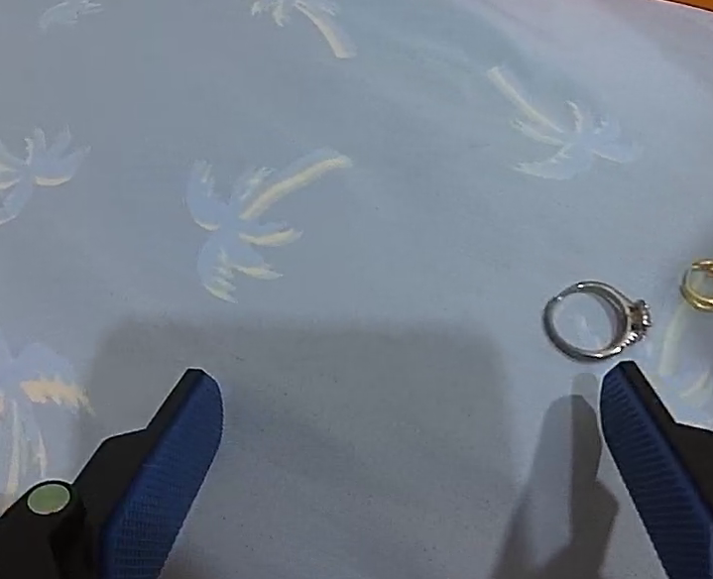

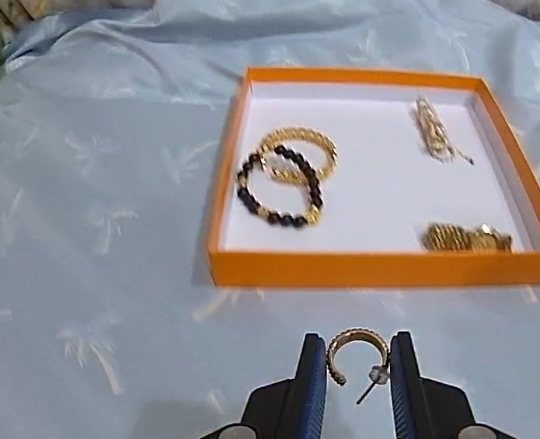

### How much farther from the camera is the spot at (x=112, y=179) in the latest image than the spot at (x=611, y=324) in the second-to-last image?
0.203 m

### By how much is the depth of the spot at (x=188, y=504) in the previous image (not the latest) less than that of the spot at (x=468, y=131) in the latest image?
0.266 m

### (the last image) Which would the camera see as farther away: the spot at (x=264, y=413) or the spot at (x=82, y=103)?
The spot at (x=82, y=103)

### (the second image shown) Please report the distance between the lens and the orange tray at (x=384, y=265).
0.249 m

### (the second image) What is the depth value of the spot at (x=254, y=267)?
0.256 m

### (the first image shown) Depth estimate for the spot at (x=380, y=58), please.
0.182 m

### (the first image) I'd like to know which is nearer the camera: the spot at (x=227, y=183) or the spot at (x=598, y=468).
The spot at (x=598, y=468)

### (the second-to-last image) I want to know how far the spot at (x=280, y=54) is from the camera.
0.184 m

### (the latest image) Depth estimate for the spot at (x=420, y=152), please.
0.352 m

